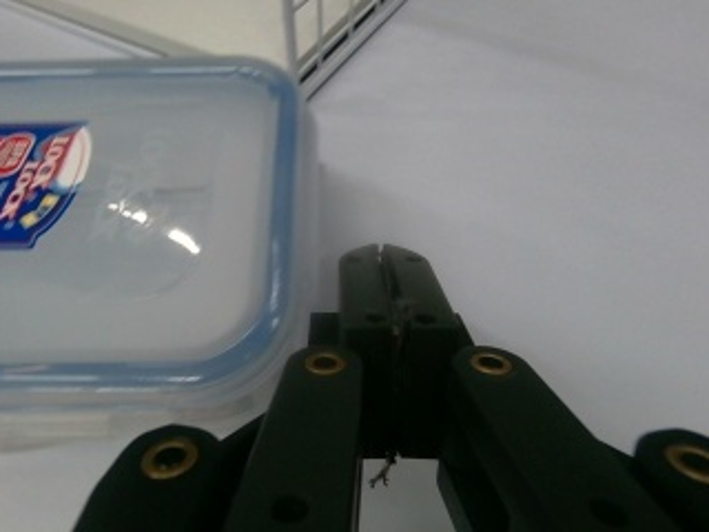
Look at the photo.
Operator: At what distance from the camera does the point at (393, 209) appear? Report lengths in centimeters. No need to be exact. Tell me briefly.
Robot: The camera sees the point at (393, 209) at a depth of 16 centimeters.
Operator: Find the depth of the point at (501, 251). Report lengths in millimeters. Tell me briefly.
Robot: The estimated depth of the point at (501, 251) from the camera is 152 millimeters.
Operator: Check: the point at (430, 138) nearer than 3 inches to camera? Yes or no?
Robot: no
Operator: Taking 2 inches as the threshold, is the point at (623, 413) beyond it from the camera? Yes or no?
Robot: yes
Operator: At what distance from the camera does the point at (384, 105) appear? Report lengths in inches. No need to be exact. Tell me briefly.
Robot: The point at (384, 105) has a depth from the camera of 7 inches.
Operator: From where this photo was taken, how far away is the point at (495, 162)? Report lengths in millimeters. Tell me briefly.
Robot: The point at (495, 162) lies at roughly 175 millimeters from the camera.
